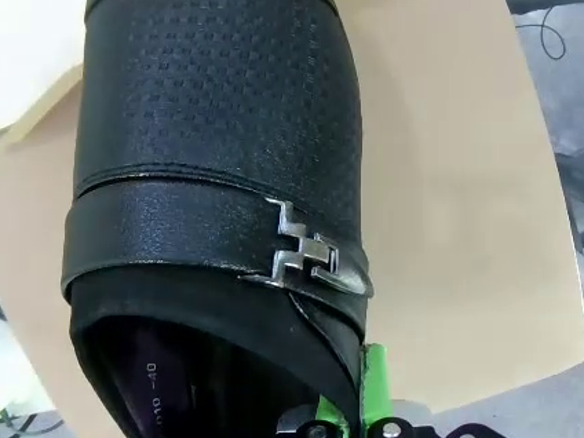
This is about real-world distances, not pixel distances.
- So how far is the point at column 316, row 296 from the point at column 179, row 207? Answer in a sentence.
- Measured in 3D, the distance from the point at column 316, row 296 to the point at column 179, row 207 is 36 millimeters.
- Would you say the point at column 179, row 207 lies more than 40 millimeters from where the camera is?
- yep
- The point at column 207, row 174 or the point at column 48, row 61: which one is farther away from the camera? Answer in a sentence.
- Between the point at column 207, row 174 and the point at column 48, row 61, the more distant from the lens is the point at column 48, row 61.
